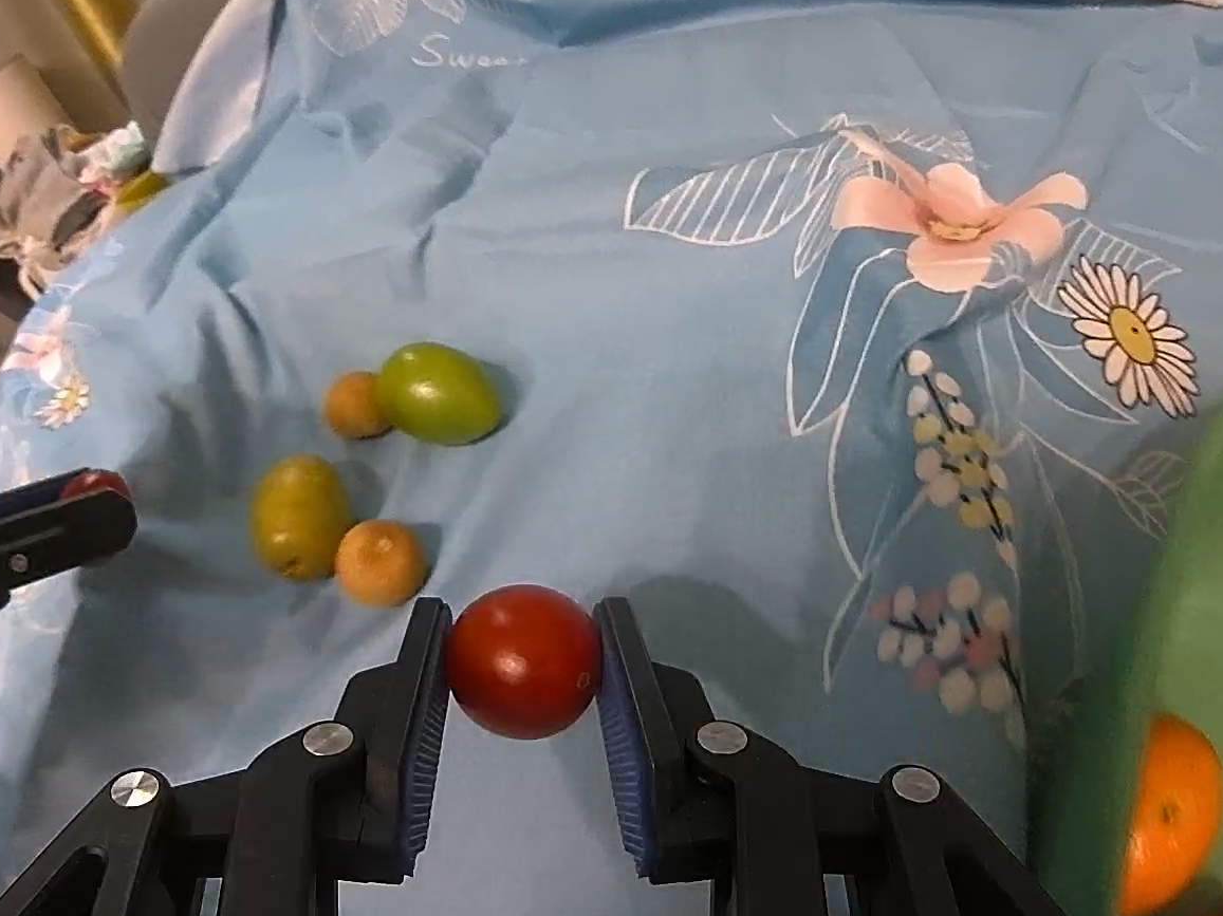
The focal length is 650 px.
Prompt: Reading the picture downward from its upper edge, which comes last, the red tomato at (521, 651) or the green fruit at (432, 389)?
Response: the red tomato

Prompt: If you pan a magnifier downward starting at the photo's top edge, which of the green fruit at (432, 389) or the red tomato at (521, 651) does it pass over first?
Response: the green fruit

